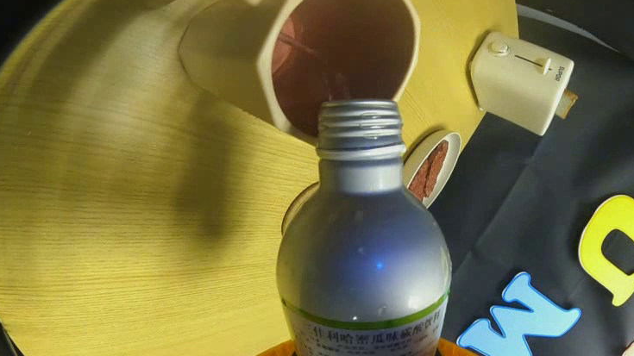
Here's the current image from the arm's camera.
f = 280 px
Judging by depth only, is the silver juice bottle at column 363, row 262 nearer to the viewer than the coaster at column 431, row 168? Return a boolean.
true

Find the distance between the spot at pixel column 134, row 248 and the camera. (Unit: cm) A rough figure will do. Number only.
21

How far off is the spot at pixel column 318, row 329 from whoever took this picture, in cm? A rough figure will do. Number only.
8

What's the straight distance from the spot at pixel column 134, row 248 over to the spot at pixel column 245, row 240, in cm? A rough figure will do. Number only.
13

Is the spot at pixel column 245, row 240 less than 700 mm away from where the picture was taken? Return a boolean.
true

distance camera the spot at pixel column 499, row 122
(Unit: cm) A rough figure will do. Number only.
68

